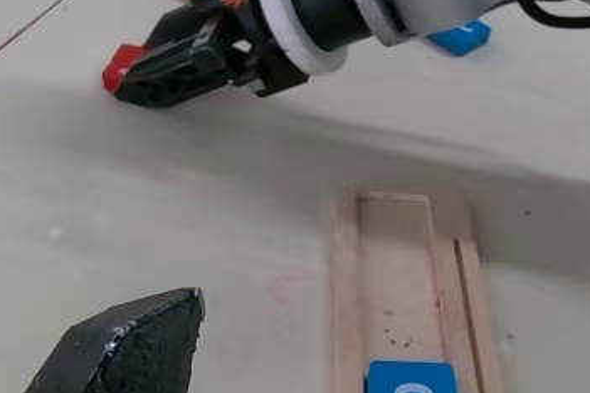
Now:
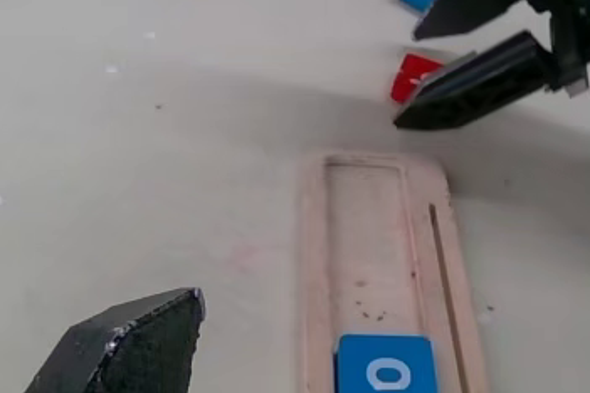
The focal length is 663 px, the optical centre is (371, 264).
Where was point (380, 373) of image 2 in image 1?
out of view
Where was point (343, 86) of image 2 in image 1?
[373, 124]
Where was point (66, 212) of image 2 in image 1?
[119, 245]
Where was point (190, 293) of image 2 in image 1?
on the gripper
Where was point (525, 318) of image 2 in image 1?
[543, 346]
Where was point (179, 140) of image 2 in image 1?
[220, 176]
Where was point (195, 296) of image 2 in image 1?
on the gripper
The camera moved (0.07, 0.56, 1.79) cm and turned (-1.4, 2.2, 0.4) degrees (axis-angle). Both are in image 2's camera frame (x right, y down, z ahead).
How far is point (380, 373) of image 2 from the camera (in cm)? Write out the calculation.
In image 1: out of view, so can't triangulate
Estimated depth ≈ 20.2 cm
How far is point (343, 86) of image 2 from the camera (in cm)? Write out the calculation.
In image 1: (373, 124)
Lens distortion: small
Without the rotation = (373, 124) rotated by (1.4, -2.2, -0.4) degrees = (346, 107)
Parallax in y = 107 - 86 = 21 px
Pixels from centre = 107 - 264 = -157 px
Depth = (focal length * move down - pixels from centre * move ahead) / parallax = (663 * 0.56 - (-157) * 1.79) / 21 = (371.28 - (-281.03)) / 21 = 652.31 / 21 = 31.1 cm
